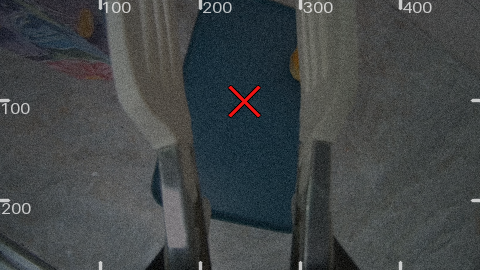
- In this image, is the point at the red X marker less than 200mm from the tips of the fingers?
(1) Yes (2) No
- (2)
